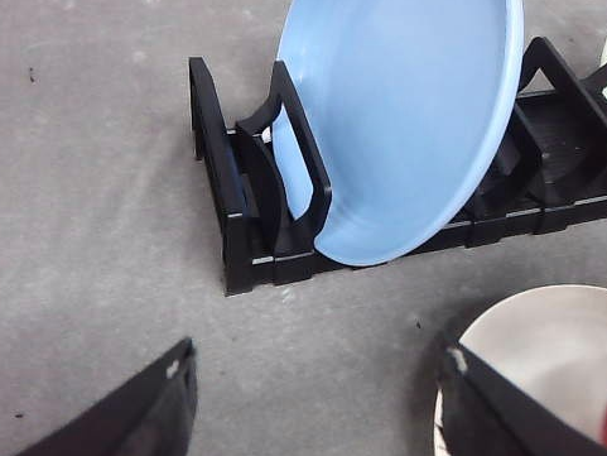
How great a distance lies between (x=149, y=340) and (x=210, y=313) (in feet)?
0.12

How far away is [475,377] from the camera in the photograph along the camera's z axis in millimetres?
105

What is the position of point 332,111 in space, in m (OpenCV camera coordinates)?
(0.019, -0.076, 0.371)

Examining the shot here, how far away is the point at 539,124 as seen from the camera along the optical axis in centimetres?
42.7

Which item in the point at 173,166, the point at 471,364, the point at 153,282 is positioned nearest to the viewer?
the point at 471,364

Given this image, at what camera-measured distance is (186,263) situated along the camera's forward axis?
0.35 meters

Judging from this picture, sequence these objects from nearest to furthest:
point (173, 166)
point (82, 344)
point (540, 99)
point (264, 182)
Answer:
point (82, 344), point (264, 182), point (173, 166), point (540, 99)

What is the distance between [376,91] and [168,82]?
0.609ft

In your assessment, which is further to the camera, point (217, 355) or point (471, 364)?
point (217, 355)

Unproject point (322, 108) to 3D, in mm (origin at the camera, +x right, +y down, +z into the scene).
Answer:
(13, -79, 377)

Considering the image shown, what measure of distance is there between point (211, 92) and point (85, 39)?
0.620 ft

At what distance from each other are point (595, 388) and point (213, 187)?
0.849ft

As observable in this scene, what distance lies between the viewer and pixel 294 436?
0.995 ft

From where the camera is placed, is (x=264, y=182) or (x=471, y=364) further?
(x=264, y=182)

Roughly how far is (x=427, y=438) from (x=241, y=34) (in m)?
0.35

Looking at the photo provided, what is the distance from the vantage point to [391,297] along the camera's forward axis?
0.36 m

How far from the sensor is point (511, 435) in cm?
8.7

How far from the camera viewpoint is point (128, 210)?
37.3 cm

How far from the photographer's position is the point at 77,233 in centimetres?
35.8

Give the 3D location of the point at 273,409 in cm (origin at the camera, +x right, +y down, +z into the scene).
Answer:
(-1.6, 9.7, 31.0)

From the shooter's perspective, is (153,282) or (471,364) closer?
(471,364)

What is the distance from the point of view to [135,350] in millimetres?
320

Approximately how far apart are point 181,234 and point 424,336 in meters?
0.16
